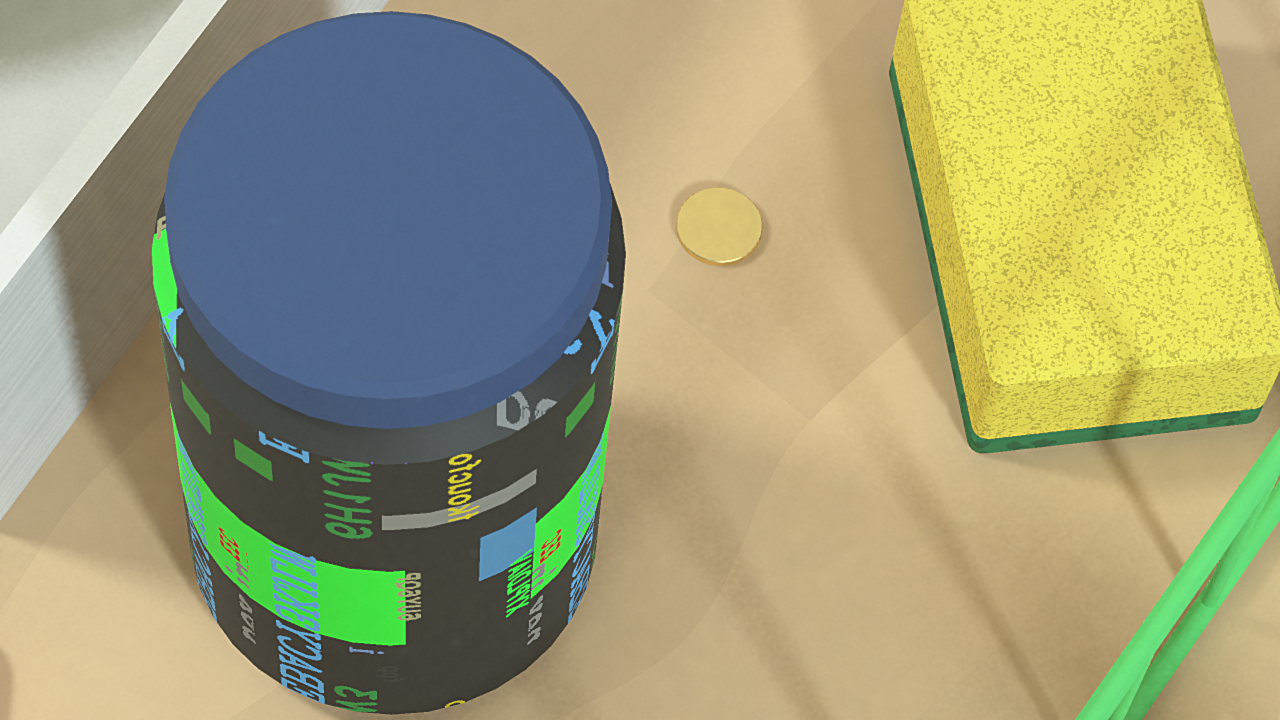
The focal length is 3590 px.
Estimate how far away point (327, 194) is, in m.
0.60
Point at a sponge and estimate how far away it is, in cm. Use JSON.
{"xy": [1085, 218], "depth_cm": 73.0}
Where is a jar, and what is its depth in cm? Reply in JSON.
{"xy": [390, 356], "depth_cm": 58.9}
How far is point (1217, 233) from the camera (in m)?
0.73
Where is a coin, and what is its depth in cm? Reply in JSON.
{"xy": [719, 226], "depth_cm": 76.2}
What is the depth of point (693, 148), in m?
0.77
